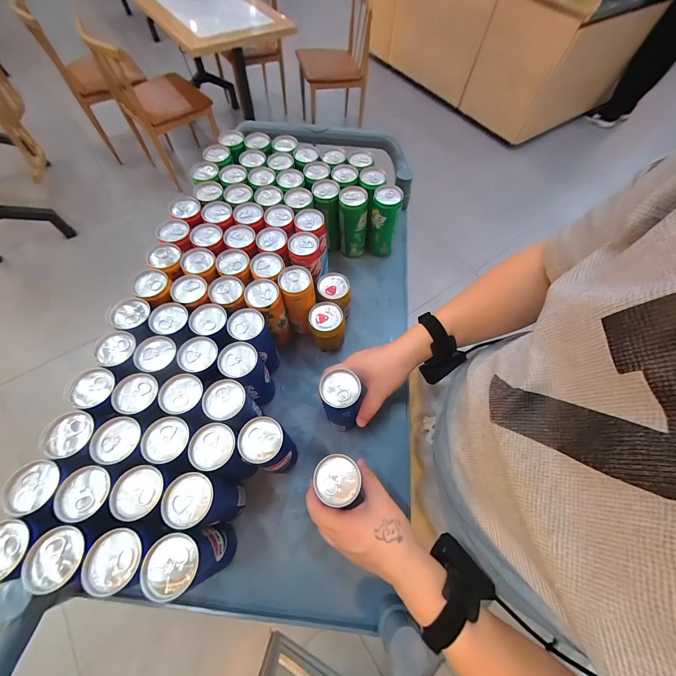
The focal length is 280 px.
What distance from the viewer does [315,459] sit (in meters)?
0.466

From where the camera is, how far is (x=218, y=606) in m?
0.360

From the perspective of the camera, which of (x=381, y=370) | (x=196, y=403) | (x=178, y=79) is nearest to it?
(x=196, y=403)

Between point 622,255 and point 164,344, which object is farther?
point 164,344

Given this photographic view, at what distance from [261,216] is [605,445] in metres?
0.546

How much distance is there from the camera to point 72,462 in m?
0.325

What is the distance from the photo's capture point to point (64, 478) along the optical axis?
0.316 metres

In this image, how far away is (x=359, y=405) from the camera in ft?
1.362

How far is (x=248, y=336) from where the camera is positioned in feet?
1.341

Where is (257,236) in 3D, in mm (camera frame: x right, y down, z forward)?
(-141, -178, 498)

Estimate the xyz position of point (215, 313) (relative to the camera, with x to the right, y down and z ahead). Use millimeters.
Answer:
(-183, -37, 425)

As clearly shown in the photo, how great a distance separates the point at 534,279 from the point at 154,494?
1.678 feet

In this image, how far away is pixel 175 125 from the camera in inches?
81.49

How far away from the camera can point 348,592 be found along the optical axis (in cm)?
38.0

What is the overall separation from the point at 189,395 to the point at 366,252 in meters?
0.462

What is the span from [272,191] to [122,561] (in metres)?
0.569

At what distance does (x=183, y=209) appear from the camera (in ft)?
1.703

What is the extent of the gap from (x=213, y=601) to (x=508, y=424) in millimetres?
416

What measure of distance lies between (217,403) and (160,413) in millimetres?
67

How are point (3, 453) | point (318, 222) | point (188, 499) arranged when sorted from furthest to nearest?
1. point (3, 453)
2. point (318, 222)
3. point (188, 499)

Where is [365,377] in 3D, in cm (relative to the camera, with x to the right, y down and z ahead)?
(3.9, 5.8, 41.2)

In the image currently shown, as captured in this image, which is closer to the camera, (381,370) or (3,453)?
(381,370)

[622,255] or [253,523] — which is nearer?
[622,255]
